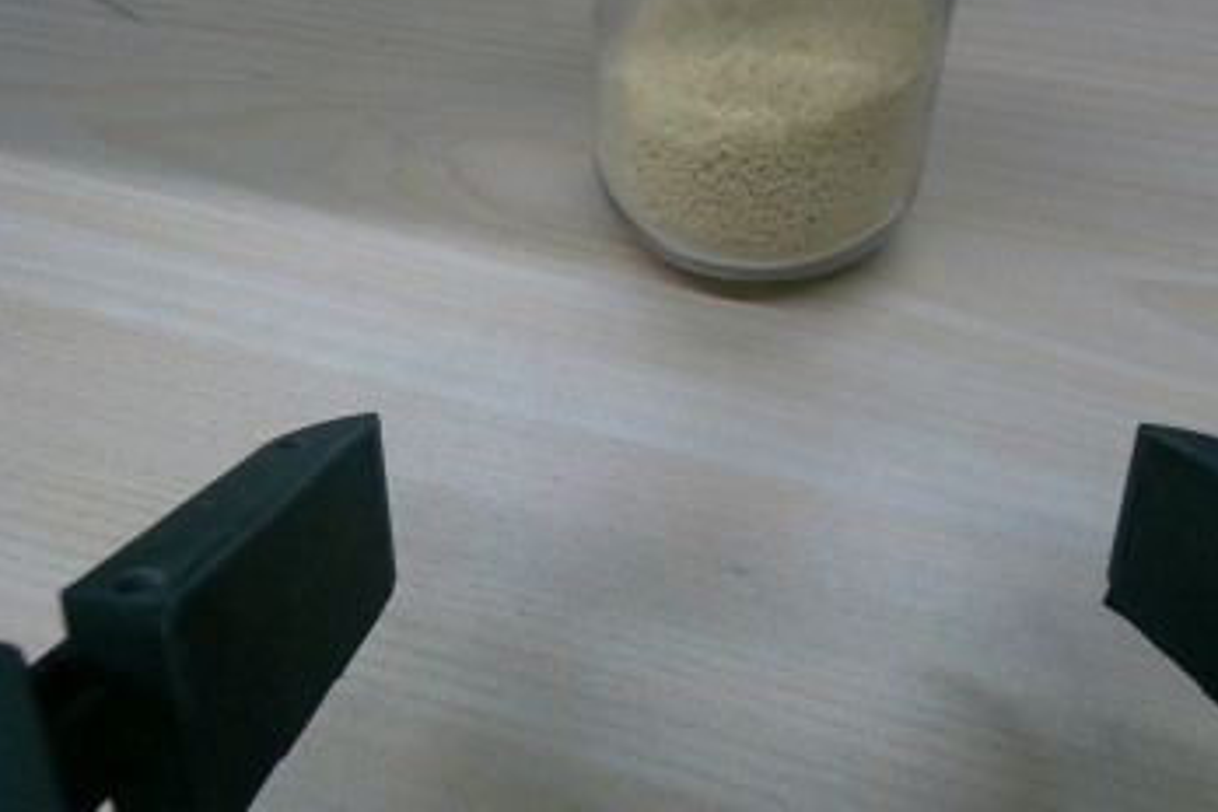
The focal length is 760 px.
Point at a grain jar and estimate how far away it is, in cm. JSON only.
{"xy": [761, 120], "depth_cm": 17.8}
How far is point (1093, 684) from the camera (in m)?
0.15
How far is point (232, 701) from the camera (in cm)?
6.1
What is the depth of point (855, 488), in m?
0.18
